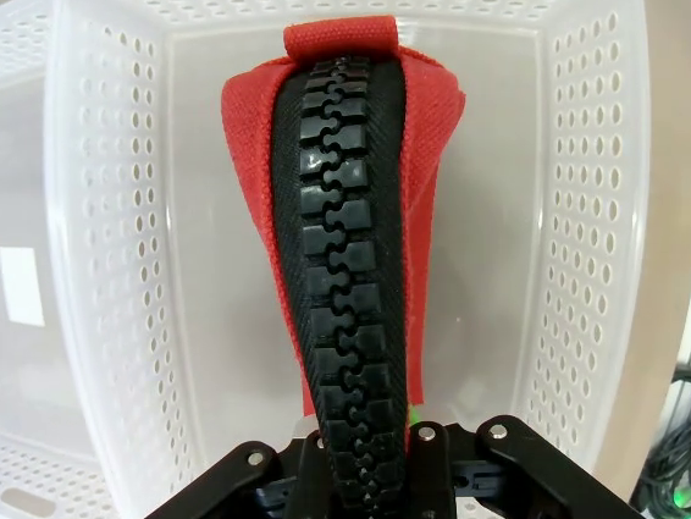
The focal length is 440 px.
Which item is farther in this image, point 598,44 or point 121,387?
point 121,387

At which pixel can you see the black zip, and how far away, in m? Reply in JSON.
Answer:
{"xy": [352, 265], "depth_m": 0.072}

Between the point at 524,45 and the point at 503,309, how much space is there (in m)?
0.132

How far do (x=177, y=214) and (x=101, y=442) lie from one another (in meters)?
0.118

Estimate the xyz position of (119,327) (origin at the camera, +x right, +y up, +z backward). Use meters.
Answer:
(-0.101, -0.031, -0.179)

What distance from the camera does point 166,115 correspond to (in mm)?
202

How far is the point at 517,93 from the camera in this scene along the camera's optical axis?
191 millimetres

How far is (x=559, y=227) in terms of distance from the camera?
0.611 ft

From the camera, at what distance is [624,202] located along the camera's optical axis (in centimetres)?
13.5

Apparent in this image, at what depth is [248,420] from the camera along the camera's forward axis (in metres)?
0.237

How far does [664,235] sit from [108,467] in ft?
1.015

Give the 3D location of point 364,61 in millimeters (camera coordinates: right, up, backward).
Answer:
(4, 44, -91)

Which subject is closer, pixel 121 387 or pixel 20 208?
pixel 121 387

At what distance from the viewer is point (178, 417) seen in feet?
0.749

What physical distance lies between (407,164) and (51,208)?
0.135 metres

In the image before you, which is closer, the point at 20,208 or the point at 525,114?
the point at 525,114

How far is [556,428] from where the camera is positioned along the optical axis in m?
0.181

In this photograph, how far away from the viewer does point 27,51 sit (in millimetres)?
170
